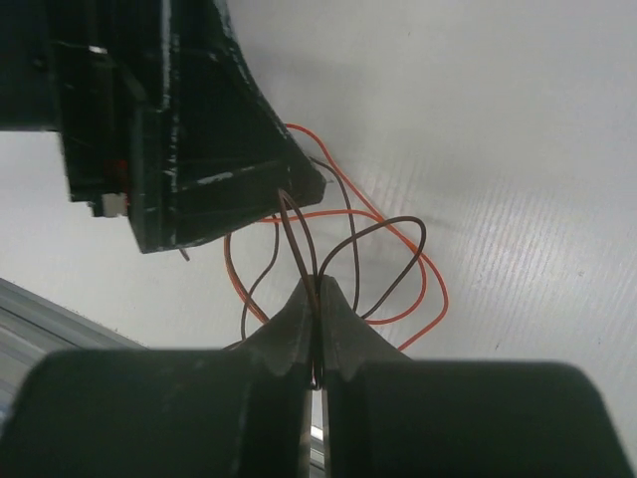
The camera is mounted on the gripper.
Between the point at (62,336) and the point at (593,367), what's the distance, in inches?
13.8 inches

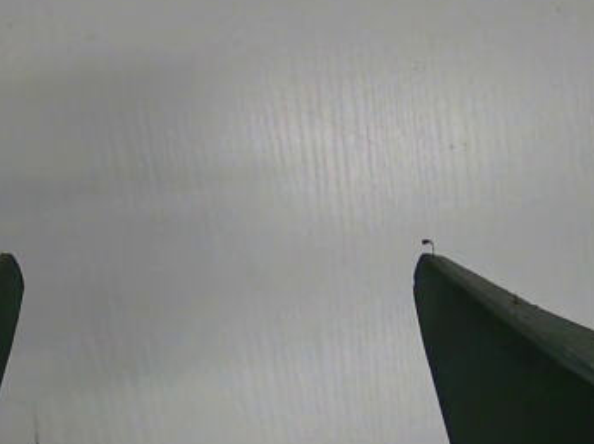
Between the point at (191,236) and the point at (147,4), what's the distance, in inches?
4.0 inches

